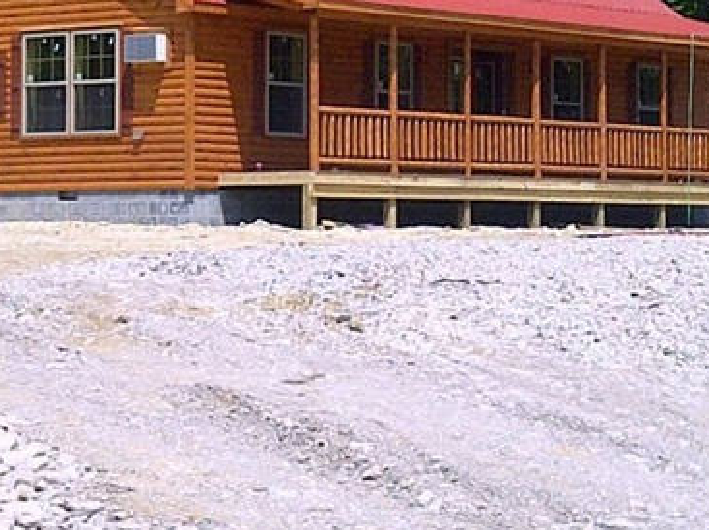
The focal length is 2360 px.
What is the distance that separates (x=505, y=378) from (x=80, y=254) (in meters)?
6.90

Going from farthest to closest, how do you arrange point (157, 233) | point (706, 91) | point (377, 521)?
1. point (706, 91)
2. point (157, 233)
3. point (377, 521)

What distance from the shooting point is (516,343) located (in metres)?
17.5

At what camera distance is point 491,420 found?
1497 cm

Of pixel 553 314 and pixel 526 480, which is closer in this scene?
pixel 526 480

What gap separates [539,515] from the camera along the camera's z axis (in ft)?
42.3

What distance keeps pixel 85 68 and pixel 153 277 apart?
9.20 metres

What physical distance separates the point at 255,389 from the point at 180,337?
1972 mm

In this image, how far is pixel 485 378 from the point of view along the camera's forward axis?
16.2 meters

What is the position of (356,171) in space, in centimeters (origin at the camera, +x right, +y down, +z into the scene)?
(2, -113, 2850)

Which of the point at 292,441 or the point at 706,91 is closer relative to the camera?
the point at 292,441

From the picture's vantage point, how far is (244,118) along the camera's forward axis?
2836 cm

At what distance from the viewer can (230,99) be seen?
92.3 feet

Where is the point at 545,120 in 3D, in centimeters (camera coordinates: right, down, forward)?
(259, -195, 3194)

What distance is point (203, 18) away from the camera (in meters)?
27.6

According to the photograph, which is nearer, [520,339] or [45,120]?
[520,339]

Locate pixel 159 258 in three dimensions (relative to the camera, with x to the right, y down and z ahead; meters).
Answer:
(-1.74, -0.06, 21.05)

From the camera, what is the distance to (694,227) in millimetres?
34507

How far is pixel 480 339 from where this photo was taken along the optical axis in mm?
17559

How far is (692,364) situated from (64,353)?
455cm

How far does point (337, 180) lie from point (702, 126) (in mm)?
10129

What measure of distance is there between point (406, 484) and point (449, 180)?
16292 millimetres

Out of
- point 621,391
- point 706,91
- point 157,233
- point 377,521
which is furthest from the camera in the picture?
point 706,91
